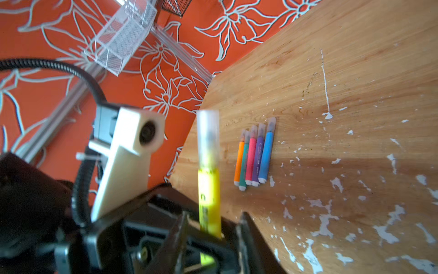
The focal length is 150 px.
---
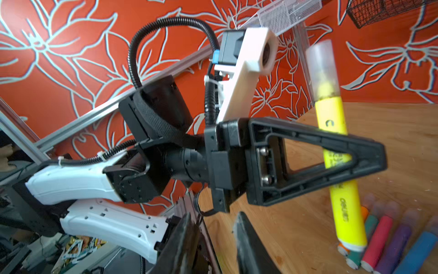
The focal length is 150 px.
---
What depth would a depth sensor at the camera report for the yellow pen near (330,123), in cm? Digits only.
10.2
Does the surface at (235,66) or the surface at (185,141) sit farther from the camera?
surface at (185,141)
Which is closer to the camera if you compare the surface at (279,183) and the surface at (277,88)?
surface at (279,183)
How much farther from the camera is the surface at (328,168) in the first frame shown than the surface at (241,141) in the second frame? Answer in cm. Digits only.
10.5
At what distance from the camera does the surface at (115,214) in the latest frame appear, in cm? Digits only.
30.3
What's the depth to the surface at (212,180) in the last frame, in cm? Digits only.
12.0
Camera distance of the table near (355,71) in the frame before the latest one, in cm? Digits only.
25.6
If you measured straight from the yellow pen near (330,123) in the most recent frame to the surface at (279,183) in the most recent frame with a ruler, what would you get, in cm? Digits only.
5.3
